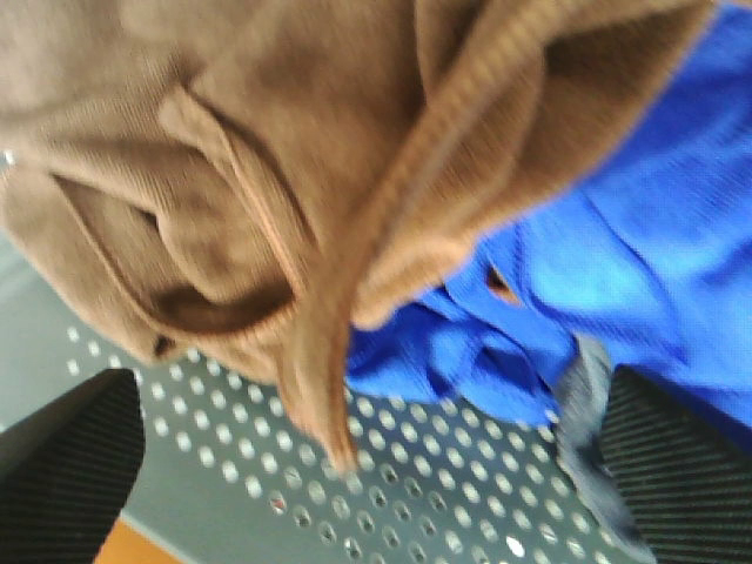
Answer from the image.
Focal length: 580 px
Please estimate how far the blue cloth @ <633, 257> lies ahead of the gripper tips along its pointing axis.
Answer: approx. 5.8 cm
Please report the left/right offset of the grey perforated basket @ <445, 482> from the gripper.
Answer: 3.0 cm to the right
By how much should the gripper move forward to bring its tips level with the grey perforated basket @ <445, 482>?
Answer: approx. 8.2 cm
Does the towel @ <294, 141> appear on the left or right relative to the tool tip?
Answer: left
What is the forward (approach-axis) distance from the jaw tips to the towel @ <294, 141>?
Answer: approx. 7.6 cm
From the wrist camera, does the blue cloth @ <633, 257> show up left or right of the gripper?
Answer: right
